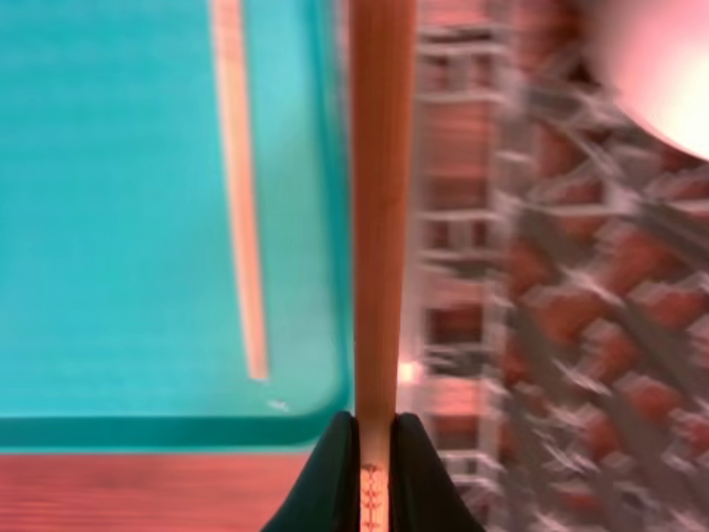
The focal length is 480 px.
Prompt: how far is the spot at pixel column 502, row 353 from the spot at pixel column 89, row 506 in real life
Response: About 11.8in.

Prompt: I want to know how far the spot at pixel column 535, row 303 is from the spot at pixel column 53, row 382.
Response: About 11.2in.

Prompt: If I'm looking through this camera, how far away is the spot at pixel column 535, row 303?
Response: About 9.6in.

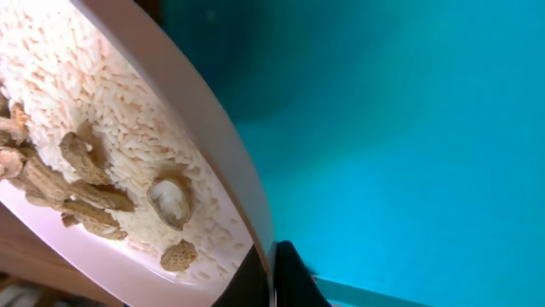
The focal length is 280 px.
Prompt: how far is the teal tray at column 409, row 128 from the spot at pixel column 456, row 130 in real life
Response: About 1.1in.

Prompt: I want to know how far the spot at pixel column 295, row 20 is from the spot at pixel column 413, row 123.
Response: About 3.9in.

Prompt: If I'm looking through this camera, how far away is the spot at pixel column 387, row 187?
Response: About 8.3in.

